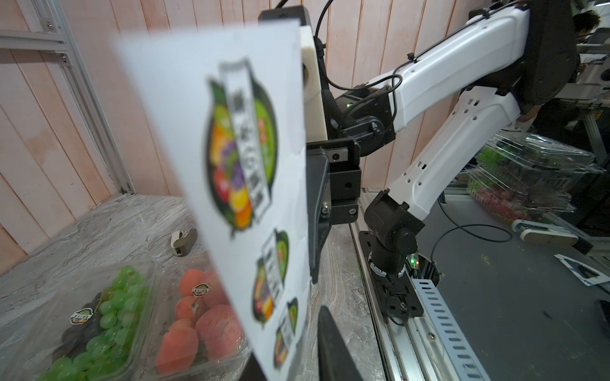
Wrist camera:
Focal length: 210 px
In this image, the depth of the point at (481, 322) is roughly 35 cm.
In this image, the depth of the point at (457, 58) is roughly 25 cm.
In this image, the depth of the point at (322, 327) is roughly 8 cm.
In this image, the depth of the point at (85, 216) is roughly 57 cm.
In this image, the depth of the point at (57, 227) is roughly 53 cm.
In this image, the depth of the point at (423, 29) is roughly 50 cm.
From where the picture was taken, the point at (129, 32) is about 52 cm away.
